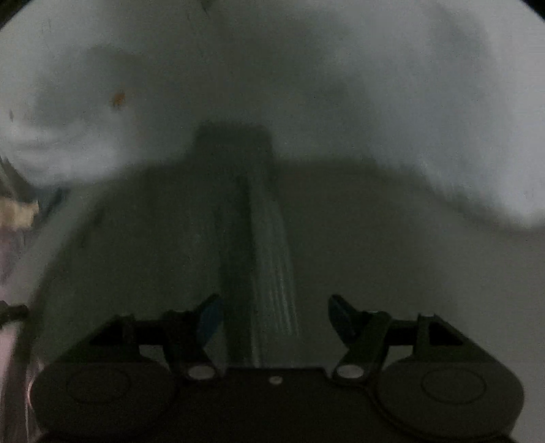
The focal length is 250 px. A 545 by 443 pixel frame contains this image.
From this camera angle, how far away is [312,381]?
53 mm

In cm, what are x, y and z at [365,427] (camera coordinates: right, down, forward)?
(1.7, 3.7, 3.7)

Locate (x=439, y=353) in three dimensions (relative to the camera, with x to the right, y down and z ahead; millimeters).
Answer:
(49, 35, 59)

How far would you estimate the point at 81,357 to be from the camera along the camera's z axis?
0.167 ft

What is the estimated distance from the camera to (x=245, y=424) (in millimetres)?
39

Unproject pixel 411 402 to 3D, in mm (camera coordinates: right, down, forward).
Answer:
(29, 36, 41)

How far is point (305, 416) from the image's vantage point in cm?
4.2

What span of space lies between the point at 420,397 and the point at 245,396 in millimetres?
40

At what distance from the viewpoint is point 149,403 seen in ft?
0.13

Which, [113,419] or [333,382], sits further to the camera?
[333,382]

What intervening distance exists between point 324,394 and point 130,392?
45 millimetres

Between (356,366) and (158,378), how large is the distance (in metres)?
0.05

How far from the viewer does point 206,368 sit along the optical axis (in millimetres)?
56

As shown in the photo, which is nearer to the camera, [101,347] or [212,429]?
[212,429]

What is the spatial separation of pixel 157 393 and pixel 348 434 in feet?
0.14

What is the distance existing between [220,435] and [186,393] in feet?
0.05

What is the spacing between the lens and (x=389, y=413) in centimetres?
3.9

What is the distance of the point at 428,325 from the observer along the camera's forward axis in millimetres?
77

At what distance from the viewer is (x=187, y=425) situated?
3.6cm

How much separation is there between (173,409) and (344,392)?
0.124 ft
